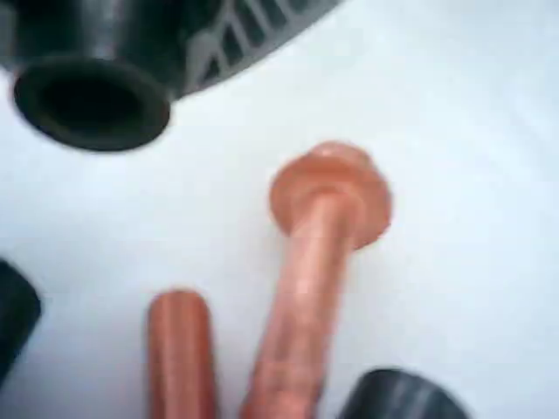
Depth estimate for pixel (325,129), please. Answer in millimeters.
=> around 140 millimeters
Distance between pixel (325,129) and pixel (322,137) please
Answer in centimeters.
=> around 0.3 centimeters
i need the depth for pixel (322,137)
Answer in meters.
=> around 0.142 meters
